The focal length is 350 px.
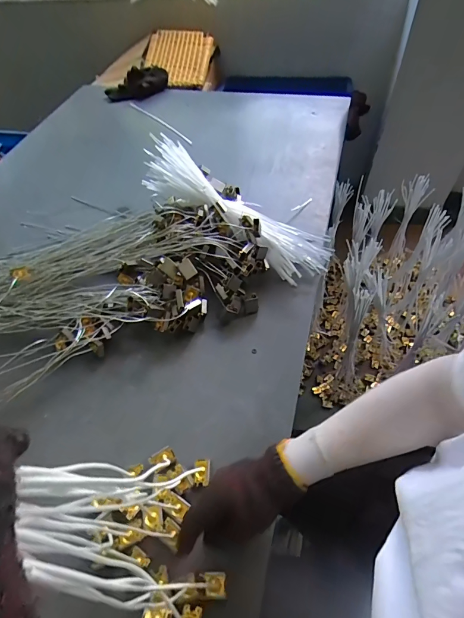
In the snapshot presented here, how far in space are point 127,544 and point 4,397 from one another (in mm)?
318

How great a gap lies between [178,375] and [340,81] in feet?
5.072

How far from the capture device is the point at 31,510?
399 mm

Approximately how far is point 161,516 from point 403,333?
4.192ft

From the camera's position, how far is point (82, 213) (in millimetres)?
917

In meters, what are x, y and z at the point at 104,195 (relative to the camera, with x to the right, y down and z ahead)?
(-0.539, -0.481, 1.469)

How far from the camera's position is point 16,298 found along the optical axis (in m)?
0.723

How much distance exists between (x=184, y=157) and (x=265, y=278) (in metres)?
0.312

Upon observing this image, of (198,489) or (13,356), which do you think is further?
(13,356)

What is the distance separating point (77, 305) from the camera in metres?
0.651

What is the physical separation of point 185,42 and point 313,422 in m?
1.587

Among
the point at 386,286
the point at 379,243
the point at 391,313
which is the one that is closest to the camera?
the point at 379,243

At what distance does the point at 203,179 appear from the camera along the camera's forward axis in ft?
2.430

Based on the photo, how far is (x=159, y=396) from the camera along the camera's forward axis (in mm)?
620

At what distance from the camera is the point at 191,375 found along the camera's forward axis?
639 millimetres

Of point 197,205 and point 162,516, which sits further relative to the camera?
point 197,205

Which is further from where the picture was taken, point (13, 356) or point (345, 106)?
point (345, 106)

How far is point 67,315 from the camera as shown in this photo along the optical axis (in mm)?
644

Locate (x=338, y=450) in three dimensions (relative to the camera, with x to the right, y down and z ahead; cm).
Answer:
(12.4, 16.4, 40.3)

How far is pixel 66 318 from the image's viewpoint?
643 millimetres

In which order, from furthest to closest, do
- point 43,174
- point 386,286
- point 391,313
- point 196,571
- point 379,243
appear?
point 386,286 > point 391,313 > point 43,174 > point 379,243 > point 196,571

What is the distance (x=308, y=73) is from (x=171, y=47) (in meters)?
0.763

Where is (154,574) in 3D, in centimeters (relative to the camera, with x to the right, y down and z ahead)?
(-9.5, 33.0, 43.1)
